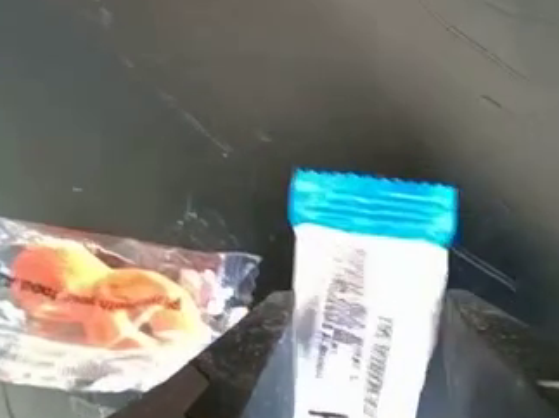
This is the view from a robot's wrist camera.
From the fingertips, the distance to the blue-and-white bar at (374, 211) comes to 2.1 cm.
